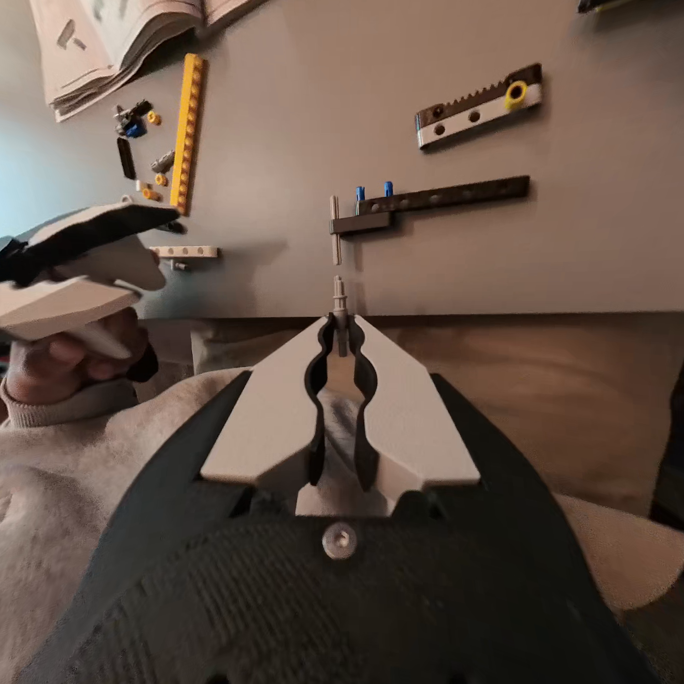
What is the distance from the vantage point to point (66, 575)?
150 millimetres

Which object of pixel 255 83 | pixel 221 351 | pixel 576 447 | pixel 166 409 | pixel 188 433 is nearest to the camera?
pixel 188 433

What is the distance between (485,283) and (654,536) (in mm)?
153

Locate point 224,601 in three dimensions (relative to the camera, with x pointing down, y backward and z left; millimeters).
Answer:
(39, -43, 18)

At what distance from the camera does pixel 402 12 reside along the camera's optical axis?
0.148m

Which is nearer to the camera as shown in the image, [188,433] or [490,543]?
[490,543]

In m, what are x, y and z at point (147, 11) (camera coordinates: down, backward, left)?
(-0.207, -0.179, 0.121)

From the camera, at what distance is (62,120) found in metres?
0.262

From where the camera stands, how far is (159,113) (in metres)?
0.220

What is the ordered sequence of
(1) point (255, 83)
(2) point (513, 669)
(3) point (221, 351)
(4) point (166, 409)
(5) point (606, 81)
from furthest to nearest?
(3) point (221, 351), (4) point (166, 409), (1) point (255, 83), (5) point (606, 81), (2) point (513, 669)

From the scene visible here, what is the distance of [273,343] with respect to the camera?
0.239 m

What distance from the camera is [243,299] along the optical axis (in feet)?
0.734

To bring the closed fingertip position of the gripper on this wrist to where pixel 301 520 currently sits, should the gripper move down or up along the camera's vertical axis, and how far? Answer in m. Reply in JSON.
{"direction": "down", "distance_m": 0.048}

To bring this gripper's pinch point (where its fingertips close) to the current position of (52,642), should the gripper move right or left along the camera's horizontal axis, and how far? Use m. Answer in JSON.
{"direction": "left", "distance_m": 0.043}

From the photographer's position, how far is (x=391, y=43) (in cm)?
15.3

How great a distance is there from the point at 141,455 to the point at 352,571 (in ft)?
0.733

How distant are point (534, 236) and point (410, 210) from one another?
0.211ft

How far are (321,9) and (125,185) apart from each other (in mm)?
203

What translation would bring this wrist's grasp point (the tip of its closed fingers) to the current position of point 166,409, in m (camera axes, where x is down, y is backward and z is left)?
(0.065, -0.065, 0.134)

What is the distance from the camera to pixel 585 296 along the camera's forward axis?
0.142 meters

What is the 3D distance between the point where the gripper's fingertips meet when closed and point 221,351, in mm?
162

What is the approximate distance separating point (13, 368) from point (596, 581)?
0.366 metres

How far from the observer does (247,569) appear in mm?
46

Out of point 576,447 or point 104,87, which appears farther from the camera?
point 104,87

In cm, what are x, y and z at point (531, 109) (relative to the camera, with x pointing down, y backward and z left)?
(-11.0, -13.6, -9.0)

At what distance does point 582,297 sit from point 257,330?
21.6 centimetres

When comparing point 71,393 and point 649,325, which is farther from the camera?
point 71,393
